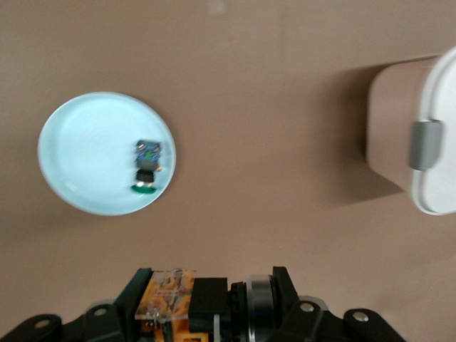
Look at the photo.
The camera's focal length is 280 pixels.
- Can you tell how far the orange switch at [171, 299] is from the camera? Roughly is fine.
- About 0.13 m from the camera.
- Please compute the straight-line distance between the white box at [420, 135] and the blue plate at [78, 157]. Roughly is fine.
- About 0.48 m, straight-line.
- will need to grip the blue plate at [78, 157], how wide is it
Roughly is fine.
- I'd say 0.19 m.
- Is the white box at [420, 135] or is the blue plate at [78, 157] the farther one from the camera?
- the blue plate
